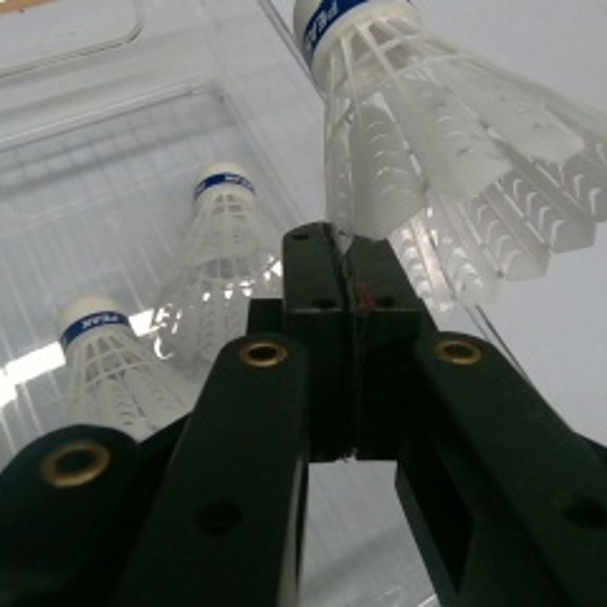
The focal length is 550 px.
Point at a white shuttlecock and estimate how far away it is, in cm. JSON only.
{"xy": [132, 395], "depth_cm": 18.0}
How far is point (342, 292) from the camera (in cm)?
9.4
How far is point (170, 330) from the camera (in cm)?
21.4
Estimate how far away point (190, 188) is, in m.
0.250
